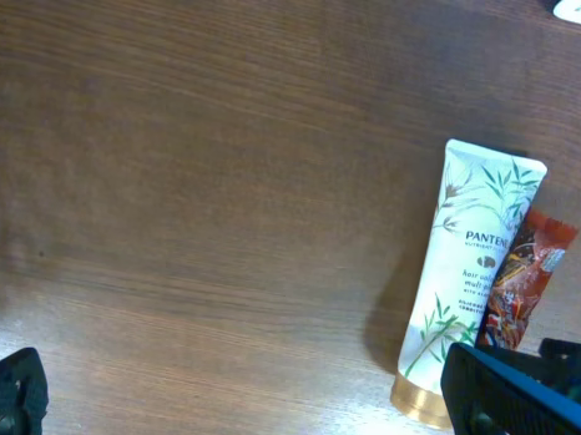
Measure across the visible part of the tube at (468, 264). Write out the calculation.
Physical size: about 21.2 cm
Opposite edges: (427, 423), (498, 152)
Size in pixels = sqrt((498 - 427)^2 + (423 - 152)^2) = 280 px
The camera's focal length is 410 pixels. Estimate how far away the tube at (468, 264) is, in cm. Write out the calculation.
Depth = focal length * physical size / size in pixels = 410 * 21.2 / 280 = 31.0 cm
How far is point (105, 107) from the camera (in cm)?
30.5
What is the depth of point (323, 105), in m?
0.31
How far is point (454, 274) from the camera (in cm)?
30.4
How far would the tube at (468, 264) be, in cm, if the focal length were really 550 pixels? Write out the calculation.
Depth = focal length * physical size / size in pixels = 550 * 21.2 / 280 = 41.6 cm
